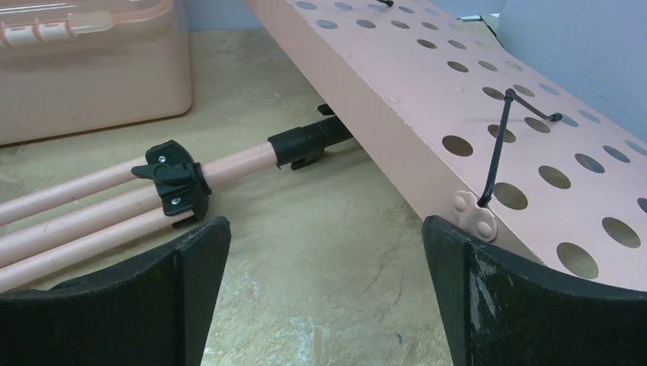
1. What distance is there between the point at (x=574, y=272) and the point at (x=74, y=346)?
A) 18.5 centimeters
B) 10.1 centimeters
A
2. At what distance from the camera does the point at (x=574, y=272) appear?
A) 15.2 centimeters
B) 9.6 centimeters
A
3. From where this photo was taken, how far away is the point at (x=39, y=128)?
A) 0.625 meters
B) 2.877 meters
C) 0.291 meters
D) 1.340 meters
C
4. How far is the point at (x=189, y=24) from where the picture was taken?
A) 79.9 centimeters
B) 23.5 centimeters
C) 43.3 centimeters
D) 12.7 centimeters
C
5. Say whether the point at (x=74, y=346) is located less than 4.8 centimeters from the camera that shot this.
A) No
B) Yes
A
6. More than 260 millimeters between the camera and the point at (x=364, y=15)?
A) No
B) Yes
B
